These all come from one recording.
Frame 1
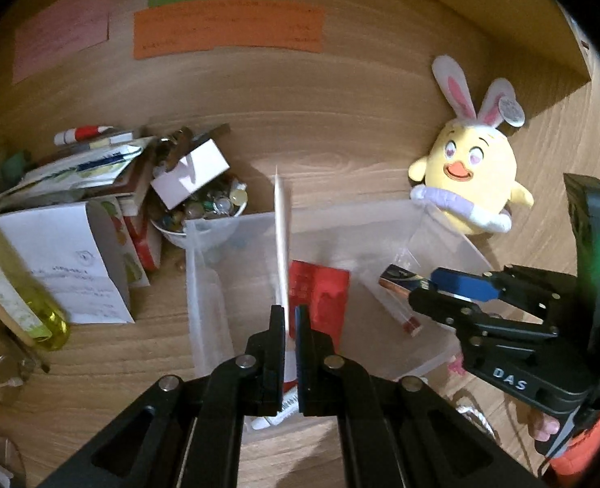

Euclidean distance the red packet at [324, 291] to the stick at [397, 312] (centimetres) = 7.6
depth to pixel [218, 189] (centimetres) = 25.0
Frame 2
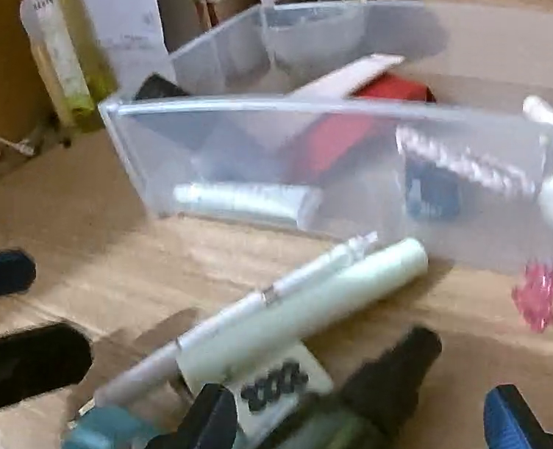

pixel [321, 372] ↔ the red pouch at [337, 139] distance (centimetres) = 8.6
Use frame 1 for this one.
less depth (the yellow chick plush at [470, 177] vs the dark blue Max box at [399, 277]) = dark blue Max box
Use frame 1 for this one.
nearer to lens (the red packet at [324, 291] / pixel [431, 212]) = red packet at [324, 291]
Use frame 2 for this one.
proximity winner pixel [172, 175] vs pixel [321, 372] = pixel [321, 372]
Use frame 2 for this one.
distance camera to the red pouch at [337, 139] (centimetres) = 17.1
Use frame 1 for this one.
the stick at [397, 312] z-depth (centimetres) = 21.8
